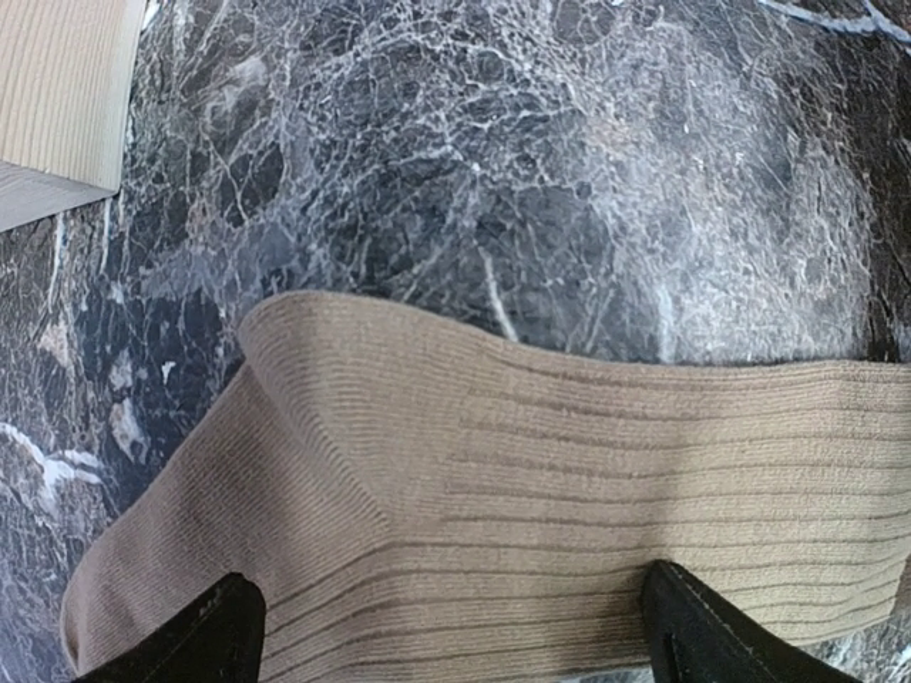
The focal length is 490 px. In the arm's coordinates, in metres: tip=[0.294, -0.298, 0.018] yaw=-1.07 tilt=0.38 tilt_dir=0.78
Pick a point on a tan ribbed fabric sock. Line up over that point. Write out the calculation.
Tan ribbed fabric sock: pixel (447, 501)
Where the gripper would land: (455, 600)
Error right in the picture ≈ -0.001 m
Error up in the picture ≈ 0.022 m
Picture right, in the arm's axes = (cos(yaw), sin(yaw)) = (cos(-1.07), sin(-1.07)) = (0.480, -0.877)
Picture up, in the arm's axes = (-sin(yaw), cos(yaw)) = (0.877, 0.480)
Move = error right · picture right + error up · picture up = -0.001 · (0.480, -0.877) + 0.022 · (0.877, 0.480) = (0.019, 0.011) m
New position = tip + move = (0.294, -0.298) + (0.019, 0.011) = (0.313, -0.287) m
Distance to move = √(0.019² + 0.011²) = 0.022 m
Already lined up (within 0.02 m)? 0.022 ≥ 0.02, so no
